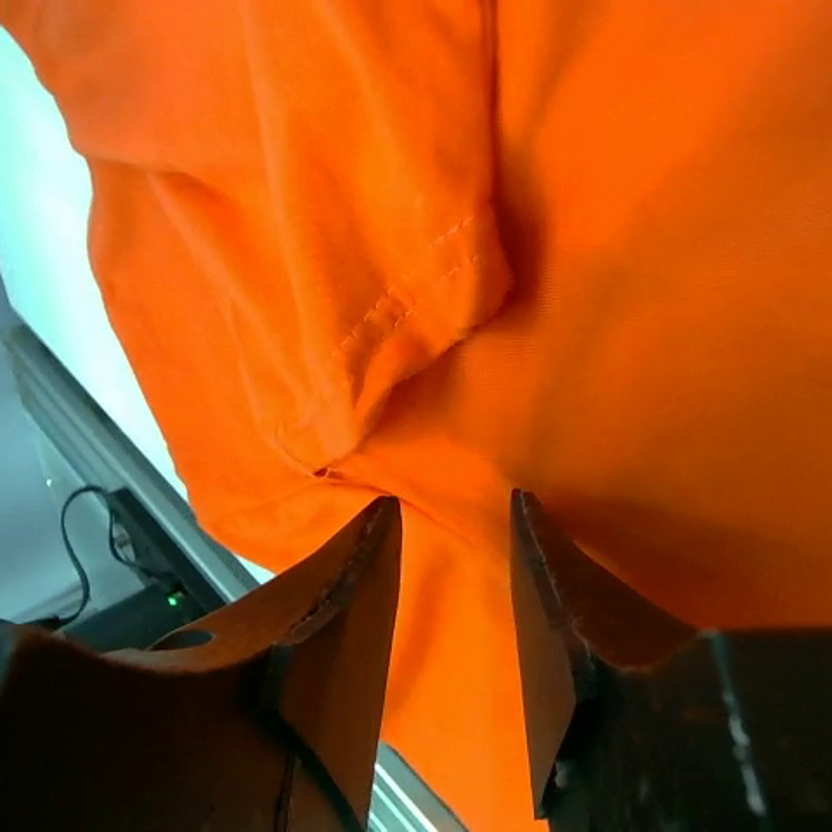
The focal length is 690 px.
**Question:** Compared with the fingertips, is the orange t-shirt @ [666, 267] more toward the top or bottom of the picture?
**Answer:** top

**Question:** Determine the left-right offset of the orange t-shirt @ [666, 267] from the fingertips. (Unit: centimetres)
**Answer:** 3.7 to the right

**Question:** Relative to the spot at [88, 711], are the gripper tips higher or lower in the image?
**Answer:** higher

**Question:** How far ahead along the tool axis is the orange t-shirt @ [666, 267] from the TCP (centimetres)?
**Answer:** 1.3

